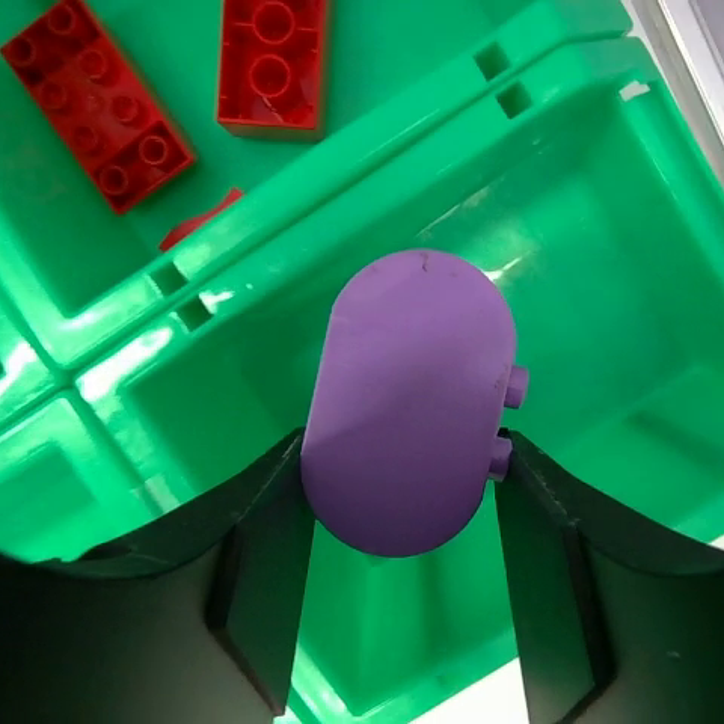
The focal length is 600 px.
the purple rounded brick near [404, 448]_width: 4 cm
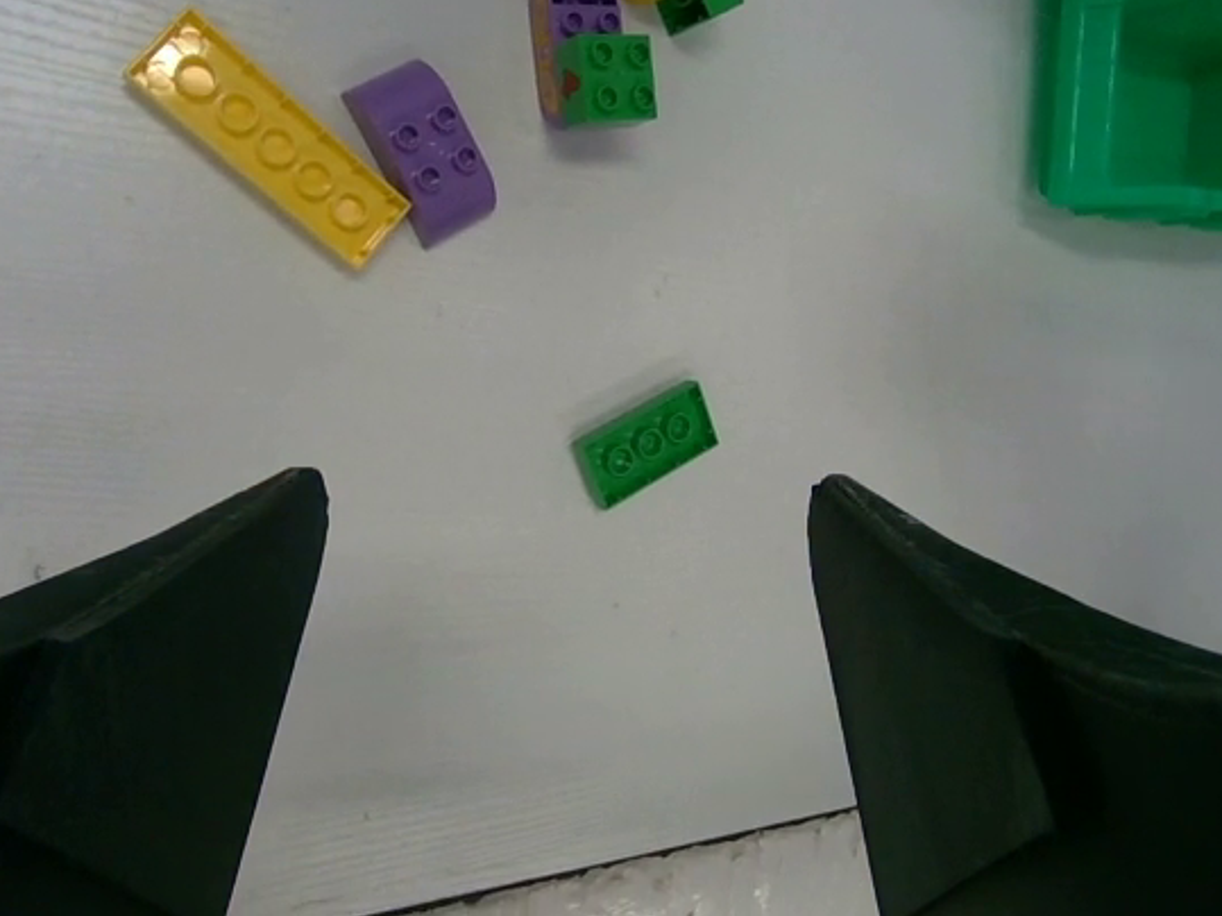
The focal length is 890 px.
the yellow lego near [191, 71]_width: 3 cm
